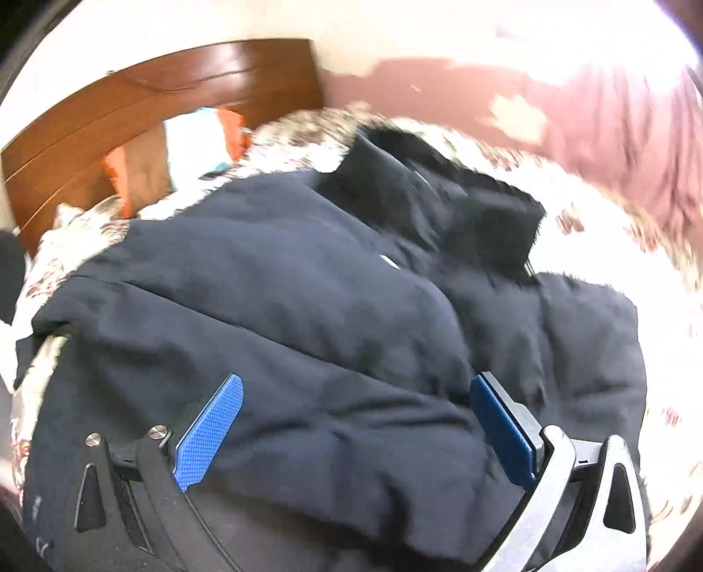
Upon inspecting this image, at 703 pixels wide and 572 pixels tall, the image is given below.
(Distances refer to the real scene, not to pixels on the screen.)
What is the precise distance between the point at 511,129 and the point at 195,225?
1020 mm

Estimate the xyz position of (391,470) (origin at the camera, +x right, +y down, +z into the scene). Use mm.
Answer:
(18, 84, 111)

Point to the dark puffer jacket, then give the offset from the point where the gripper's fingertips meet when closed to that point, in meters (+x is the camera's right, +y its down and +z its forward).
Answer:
[308,299], offset (-0.027, -0.035, 0.026)

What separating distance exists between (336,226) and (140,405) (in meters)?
0.18

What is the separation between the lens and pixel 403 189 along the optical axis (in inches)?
8.69

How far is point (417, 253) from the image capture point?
0.21m

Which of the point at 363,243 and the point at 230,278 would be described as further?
the point at 363,243

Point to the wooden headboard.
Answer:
(145, 106)

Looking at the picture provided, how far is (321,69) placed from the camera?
0.98 m

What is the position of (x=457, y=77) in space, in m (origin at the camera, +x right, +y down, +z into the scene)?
(0.386, -0.813, 0.702)

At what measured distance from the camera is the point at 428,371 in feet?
0.49

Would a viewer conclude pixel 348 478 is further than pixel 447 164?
No

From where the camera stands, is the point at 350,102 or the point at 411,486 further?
the point at 350,102

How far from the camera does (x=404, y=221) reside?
0.728ft

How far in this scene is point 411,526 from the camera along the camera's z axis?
9.1 cm

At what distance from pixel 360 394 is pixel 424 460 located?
0.05m

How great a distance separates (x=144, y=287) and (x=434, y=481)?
192 mm

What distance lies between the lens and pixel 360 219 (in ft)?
0.75

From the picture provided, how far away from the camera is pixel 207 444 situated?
0.231ft
